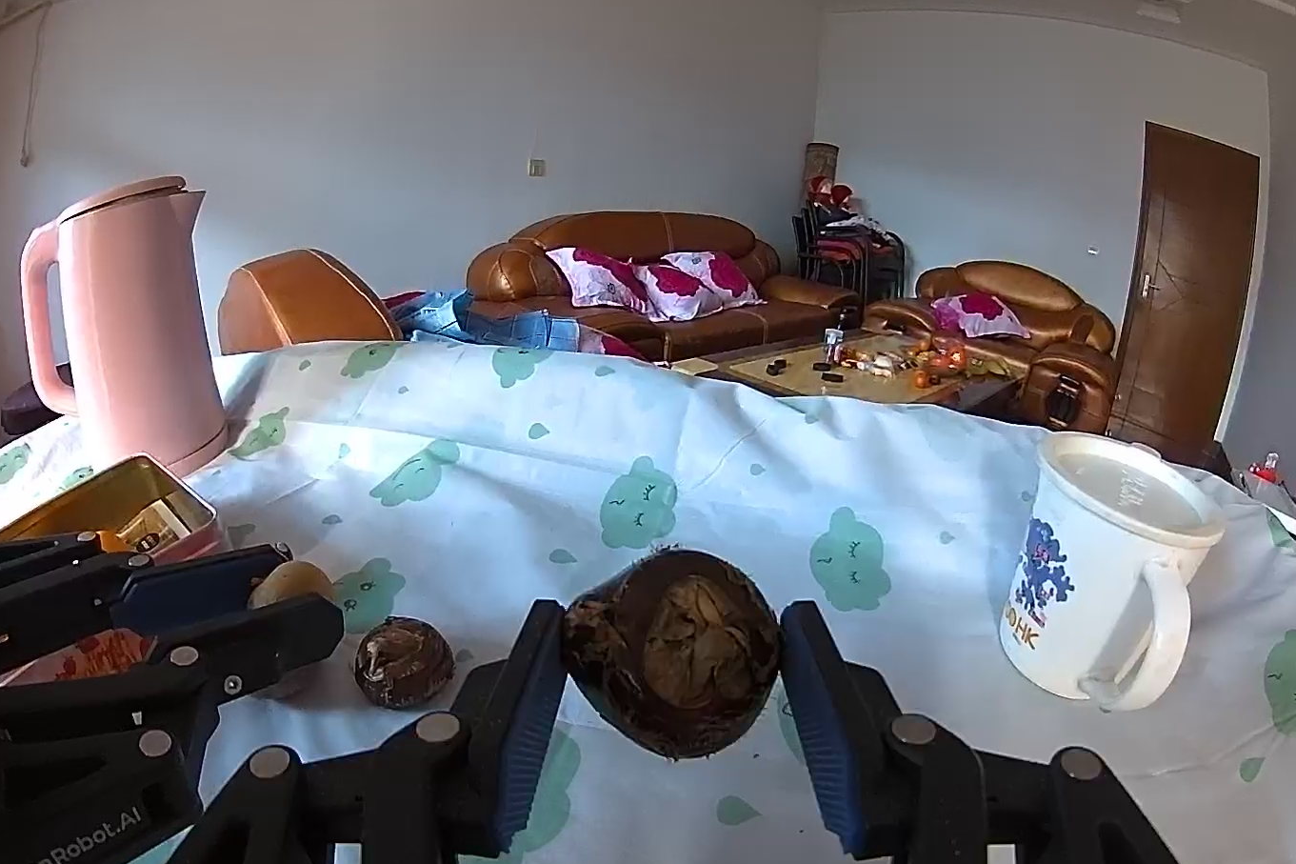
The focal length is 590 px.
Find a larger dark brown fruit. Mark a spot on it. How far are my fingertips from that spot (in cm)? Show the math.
Where the fingertips would meet: at (676, 625), depth ~ 12.9 cm
Larger dark brown fruit: at (671, 649), depth ~ 10.5 cm
Ahead = object depth - fingertip depth = 10.5 - 12.9 = -2.4 cm
Right of the fingertips ~ -0.1 cm
Down from the fingertips ~ -0.2 cm
Distance = sqrt(ahead**2 + right**2 + down**2) = sqrt((-2.4)**2 + (-0.1)**2 + (-0.2)**2) = 2.4 cm
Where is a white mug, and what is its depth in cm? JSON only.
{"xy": [1121, 529], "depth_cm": 16.7}
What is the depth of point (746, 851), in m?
0.150
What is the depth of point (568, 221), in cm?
267.5
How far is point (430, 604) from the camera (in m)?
0.249
